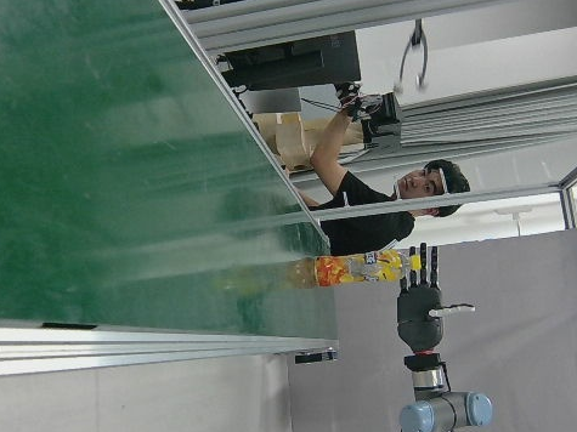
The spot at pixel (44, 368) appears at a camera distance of 0.231 m.
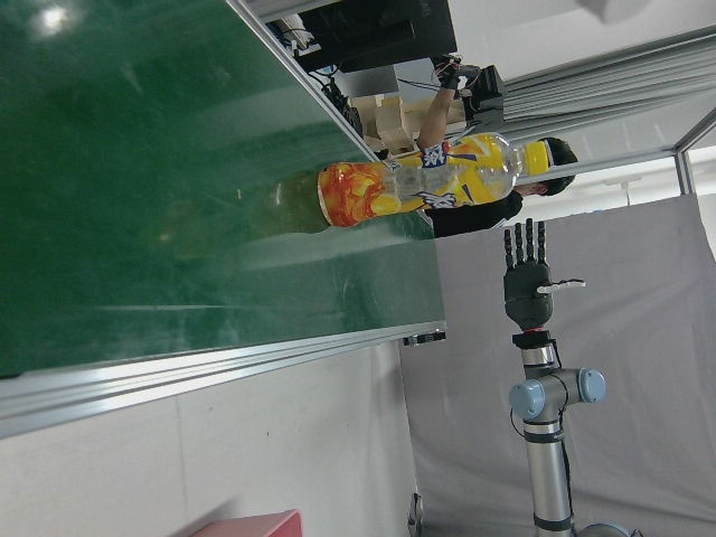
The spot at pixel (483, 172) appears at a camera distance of 0.506 m.
